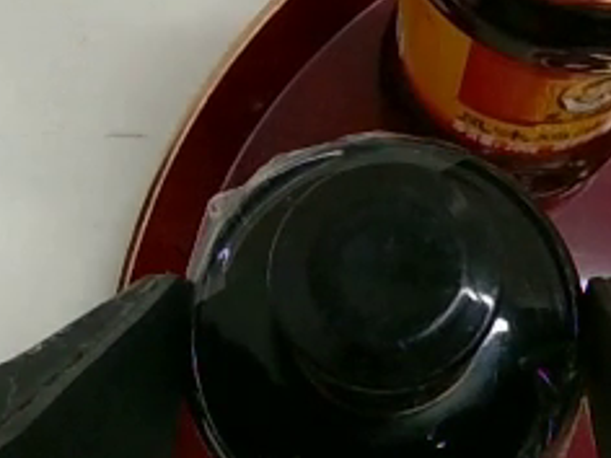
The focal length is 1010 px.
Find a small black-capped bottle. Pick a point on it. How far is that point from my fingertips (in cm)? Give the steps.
Where the fingertips would meet: pixel (383, 302), depth ~ 14.9 cm
Small black-capped bottle: pixel (387, 293), depth ~ 12.4 cm
Ahead = object depth - fingertip depth = 12.4 - 14.9 = -2.5 cm
Right of the fingertips ~ 0.1 cm
Down from the fingertips ~ -0.4 cm
Distance = sqrt(ahead**2 + right**2 + down**2) = sqrt((-2.5)**2 + 0.1**2 + (-0.4)**2) = 2.5 cm
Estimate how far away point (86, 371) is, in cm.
10.5
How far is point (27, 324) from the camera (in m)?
0.25
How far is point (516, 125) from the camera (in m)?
0.21
